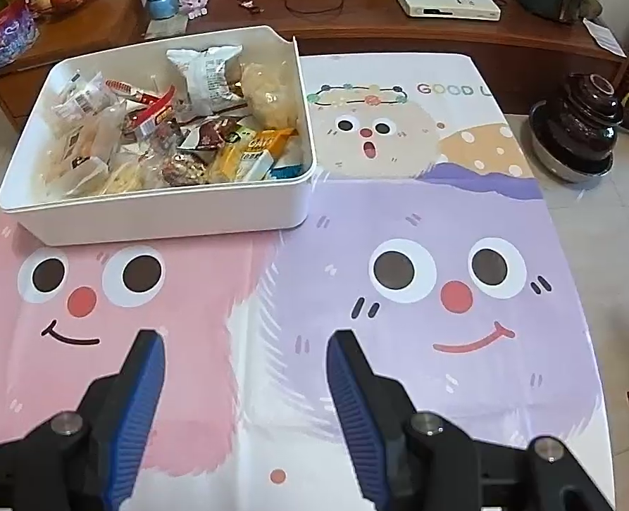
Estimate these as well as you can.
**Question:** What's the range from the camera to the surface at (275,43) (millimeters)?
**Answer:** 478 mm

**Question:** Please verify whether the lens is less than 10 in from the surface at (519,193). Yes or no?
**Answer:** no

